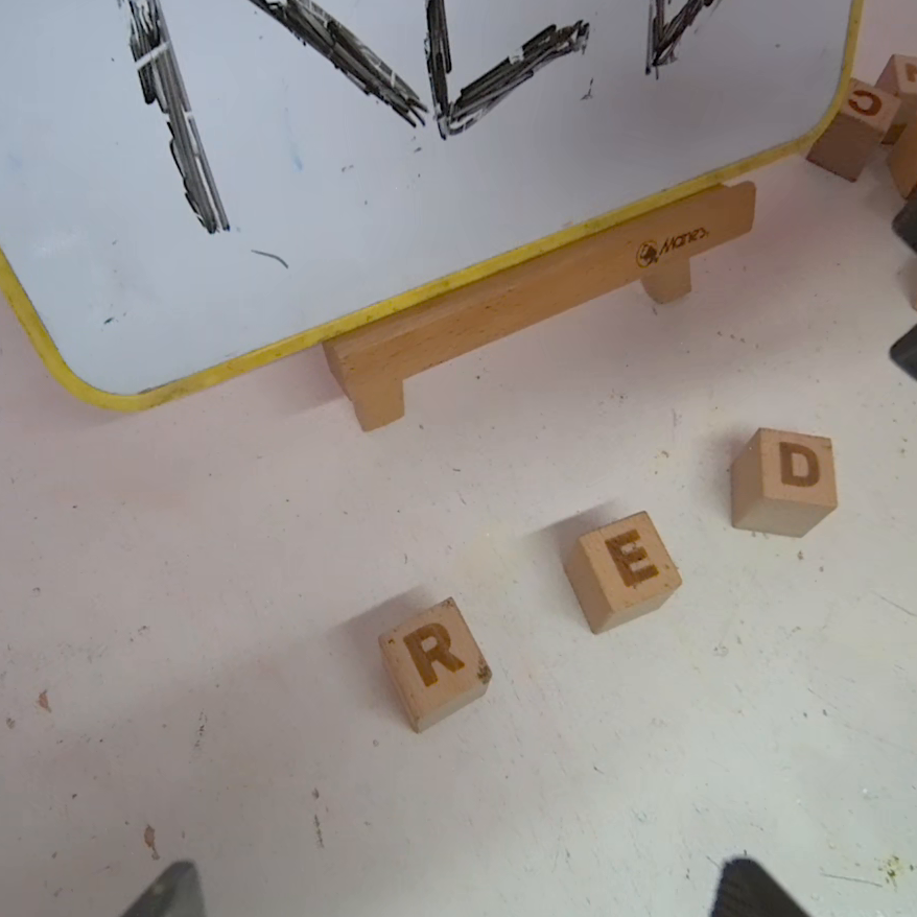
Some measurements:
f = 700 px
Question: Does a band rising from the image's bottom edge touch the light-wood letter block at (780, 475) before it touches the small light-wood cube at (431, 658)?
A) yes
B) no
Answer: B

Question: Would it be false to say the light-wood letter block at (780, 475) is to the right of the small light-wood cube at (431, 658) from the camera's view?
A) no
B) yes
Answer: A

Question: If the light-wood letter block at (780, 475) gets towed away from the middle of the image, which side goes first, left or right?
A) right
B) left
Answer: A

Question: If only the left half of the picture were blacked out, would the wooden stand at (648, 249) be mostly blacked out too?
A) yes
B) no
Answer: B

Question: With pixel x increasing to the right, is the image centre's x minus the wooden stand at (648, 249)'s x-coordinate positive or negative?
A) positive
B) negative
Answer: B

